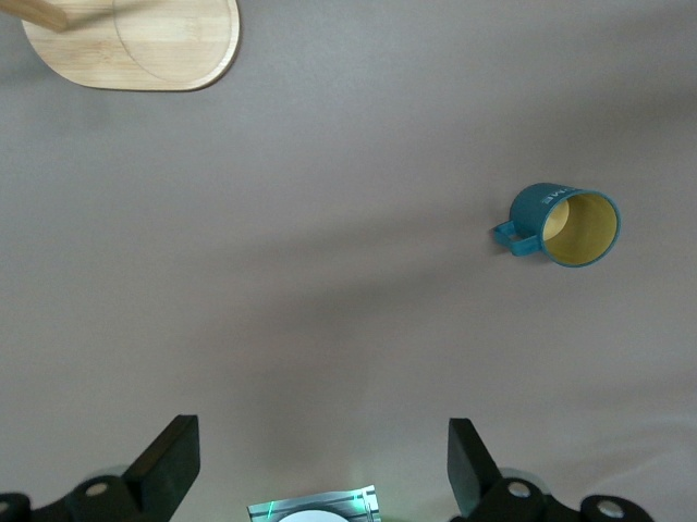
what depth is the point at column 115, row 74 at 44.5 cm
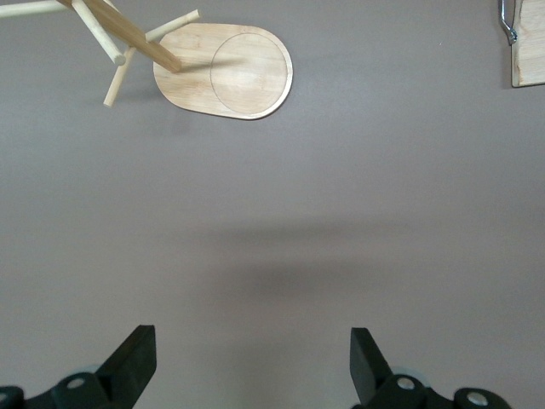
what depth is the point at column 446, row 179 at 51.8 cm
